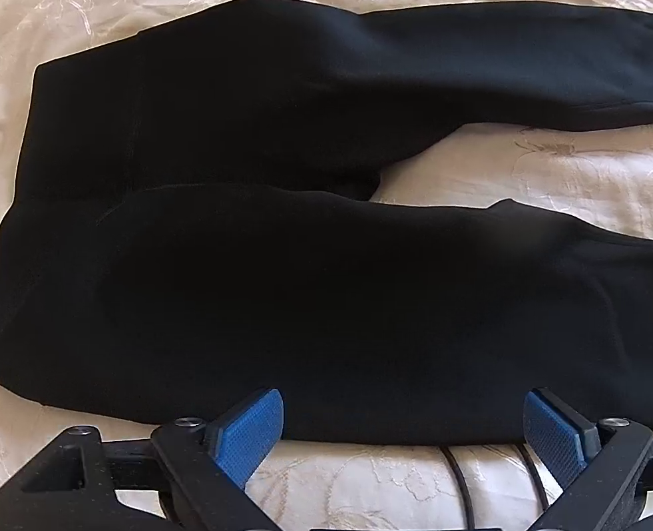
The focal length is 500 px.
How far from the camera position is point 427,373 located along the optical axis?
268 mm

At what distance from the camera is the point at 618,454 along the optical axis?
0.248 ft

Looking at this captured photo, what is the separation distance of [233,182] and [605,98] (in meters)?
0.267

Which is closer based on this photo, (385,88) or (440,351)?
(440,351)

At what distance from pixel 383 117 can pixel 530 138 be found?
10.4 centimetres

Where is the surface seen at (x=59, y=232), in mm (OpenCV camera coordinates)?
(-196, -25, 322)

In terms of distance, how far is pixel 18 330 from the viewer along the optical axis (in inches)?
11.93

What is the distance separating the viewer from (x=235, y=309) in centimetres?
28.9

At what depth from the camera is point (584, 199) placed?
29.2cm

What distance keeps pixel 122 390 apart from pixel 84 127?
0.657 feet

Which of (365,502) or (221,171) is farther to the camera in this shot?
(221,171)

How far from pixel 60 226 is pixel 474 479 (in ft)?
1.063

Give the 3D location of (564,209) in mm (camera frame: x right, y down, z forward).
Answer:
(155, -38, 293)

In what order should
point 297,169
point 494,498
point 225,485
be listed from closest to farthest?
point 225,485
point 494,498
point 297,169

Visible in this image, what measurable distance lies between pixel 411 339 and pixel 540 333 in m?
0.077

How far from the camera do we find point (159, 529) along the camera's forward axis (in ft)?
0.205

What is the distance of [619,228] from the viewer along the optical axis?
282mm

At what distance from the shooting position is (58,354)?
0.290 meters

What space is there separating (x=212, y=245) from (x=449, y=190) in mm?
153

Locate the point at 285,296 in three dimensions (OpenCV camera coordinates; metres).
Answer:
(-0.024, 0.018, 0.285)

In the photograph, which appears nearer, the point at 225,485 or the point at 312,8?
the point at 225,485

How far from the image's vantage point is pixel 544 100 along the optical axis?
12.02 inches

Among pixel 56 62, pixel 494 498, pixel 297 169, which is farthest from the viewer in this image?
pixel 56 62
